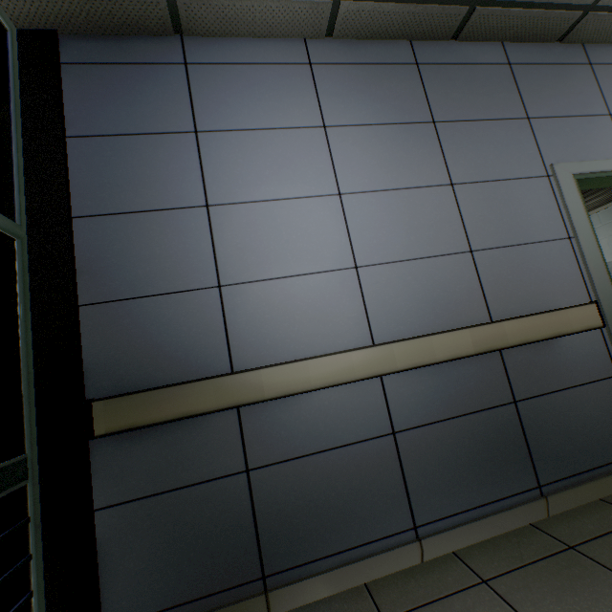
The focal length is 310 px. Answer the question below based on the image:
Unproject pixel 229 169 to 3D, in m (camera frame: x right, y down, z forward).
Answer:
(-0.46, -0.82, 1.85)

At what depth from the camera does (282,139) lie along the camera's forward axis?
1.95m

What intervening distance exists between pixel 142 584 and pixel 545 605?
5.64 ft

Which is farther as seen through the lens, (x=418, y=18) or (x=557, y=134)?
(x=557, y=134)

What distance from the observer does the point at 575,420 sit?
1.92 m

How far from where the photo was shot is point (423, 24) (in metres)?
2.18

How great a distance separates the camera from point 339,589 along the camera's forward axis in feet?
4.94

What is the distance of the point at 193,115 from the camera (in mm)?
1873

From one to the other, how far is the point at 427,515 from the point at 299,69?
2859 millimetres

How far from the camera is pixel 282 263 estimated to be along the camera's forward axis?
179cm

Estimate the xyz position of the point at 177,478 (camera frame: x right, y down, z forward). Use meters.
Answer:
(-0.63, 0.84, 1.50)

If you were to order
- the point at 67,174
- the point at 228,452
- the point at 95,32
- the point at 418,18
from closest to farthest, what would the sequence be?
the point at 228,452, the point at 67,174, the point at 95,32, the point at 418,18

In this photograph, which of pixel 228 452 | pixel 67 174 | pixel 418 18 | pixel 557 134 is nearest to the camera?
pixel 228 452

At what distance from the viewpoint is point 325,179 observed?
1.94 m

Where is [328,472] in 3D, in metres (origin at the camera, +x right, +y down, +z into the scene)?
(0.12, 0.88, 1.62)

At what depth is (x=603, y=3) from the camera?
90.0 inches

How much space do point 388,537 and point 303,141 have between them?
2353mm

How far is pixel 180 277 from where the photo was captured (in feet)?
5.50

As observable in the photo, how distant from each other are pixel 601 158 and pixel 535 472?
2416 millimetres

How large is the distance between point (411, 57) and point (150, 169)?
2.03 m

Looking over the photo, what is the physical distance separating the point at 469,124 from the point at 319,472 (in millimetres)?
2541

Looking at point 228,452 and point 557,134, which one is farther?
point 557,134

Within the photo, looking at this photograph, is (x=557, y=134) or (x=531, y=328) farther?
(x=557, y=134)
